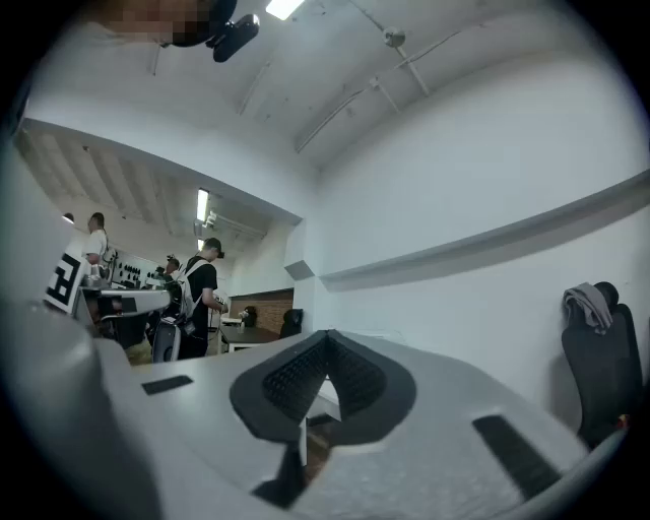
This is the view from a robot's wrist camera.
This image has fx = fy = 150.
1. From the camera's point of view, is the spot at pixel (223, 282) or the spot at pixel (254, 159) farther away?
spot at pixel (223, 282)
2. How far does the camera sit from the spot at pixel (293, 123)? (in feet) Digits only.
5.2
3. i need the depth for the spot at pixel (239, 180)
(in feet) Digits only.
4.1
